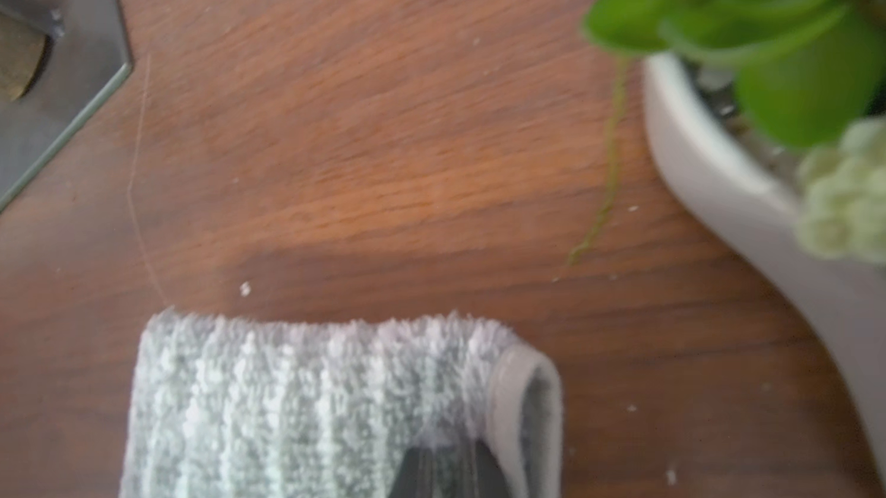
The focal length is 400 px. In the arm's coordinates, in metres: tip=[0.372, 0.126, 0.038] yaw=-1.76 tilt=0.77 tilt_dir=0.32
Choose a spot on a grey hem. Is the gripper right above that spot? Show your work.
Grey hem: pixel (511, 394)
Spot straight below the gripper: (465, 442)
Offset right in the image ≈ 0.020 m
Offset up in the image ≈ 0.017 m
Image right, in the arm's axes = (cos(yaw), sin(yaw)) = (cos(-1.76), sin(-1.76)) = (-0.188, -0.982)
Image up, in the arm's axes = (-sin(yaw), cos(yaw)) = (0.982, -0.188)
Move = offset right × image right + offset up × image up = 0.020 × (-0.188, -0.982) + 0.017 × (0.982, -0.188) = (0.013, -0.023) m
Target = tip + move = (0.372, 0.126) + (0.013, -0.023) = (0.385, 0.103) m
Distance to move = √(0.013² + (-0.023)²) = 0.026 m
Lined up (within 0.02 m)? 0.026 ≥ 0.02, so no
